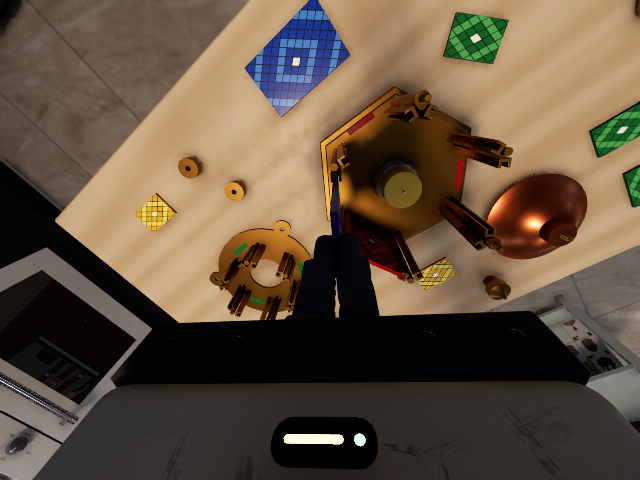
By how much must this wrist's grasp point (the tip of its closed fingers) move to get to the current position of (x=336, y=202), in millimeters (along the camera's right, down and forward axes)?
(-1, -27, -9)

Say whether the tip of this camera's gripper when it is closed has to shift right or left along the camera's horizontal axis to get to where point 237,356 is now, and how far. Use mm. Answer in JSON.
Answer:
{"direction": "left", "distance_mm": 32}

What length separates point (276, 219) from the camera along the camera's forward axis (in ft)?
1.170

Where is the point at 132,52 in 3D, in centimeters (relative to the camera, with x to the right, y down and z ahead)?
(-72.0, -72.0, 100.1)

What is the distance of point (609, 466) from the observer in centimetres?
4.0

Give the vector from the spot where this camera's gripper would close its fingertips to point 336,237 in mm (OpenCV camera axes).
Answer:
(-2, -7, -17)

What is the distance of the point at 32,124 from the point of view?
3.752 feet

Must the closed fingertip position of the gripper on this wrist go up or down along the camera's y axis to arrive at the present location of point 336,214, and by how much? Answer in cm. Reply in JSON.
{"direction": "up", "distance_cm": 1.9}

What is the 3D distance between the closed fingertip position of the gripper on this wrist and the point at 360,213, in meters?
0.172

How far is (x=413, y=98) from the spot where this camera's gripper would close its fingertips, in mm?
123

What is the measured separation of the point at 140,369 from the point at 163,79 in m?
1.310

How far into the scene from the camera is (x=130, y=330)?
1.180 m

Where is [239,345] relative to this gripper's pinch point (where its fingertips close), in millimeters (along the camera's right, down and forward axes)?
(-33, 23, -93)

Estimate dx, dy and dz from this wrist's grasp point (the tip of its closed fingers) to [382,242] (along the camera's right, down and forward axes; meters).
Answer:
(0.061, -0.002, 0.136)

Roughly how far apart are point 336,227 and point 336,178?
0.078 metres

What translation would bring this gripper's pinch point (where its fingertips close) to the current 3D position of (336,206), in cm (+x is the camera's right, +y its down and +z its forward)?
(-0.2, -2.4, -1.6)

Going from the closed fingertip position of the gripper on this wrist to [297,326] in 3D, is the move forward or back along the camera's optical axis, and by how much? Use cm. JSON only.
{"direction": "back", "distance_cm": 8.9}

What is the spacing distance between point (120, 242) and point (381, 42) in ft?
1.417

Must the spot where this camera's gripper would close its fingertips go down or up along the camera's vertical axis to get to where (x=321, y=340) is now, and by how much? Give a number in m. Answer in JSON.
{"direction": "down", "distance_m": 0.021}

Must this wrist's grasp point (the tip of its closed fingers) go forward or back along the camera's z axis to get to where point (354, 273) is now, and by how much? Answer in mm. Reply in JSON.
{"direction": "back", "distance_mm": 46}
